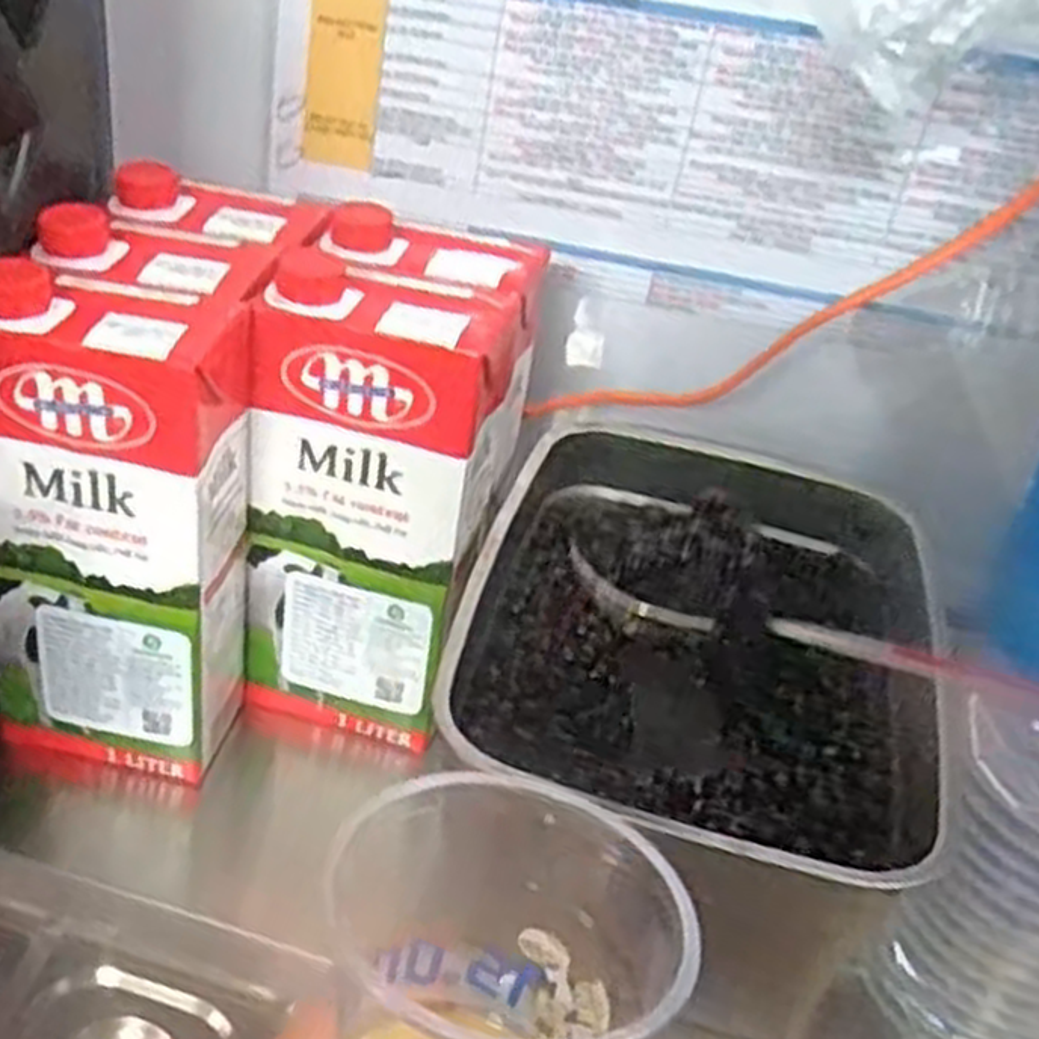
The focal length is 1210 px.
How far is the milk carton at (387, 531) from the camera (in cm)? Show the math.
Edges: (407, 279), (307, 720)
Physical size ≈ 19.3 cm
Apparent size = √((407 − 307)² + (720 − 279)²) = 452 px
Depth = focal length × physical size ÷ apparent size = 1210 × 19.3 ÷ 452 = 51.7 cm
